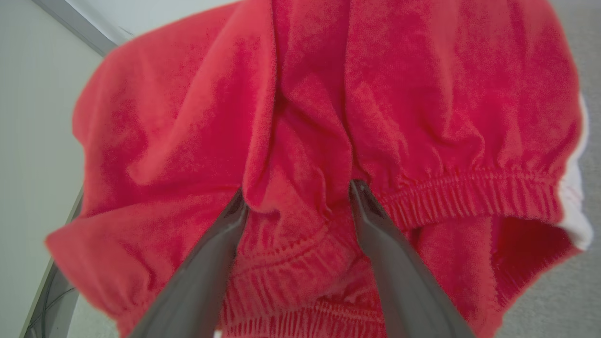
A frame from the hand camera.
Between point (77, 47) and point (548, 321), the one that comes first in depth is point (548, 321).
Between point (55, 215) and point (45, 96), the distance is 0.263 m.
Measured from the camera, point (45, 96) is 0.455 m away.
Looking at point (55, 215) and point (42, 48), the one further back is point (55, 215).
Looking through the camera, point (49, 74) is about 0.453 m away.
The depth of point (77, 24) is 0.473 m.
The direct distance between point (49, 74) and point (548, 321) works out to 0.780 m.
